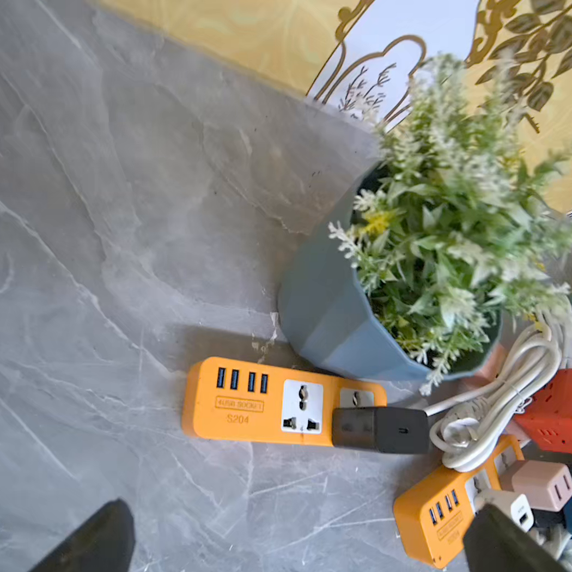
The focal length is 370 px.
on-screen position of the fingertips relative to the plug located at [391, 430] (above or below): Below.
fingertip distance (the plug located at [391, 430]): 158 mm.
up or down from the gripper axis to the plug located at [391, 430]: Down.
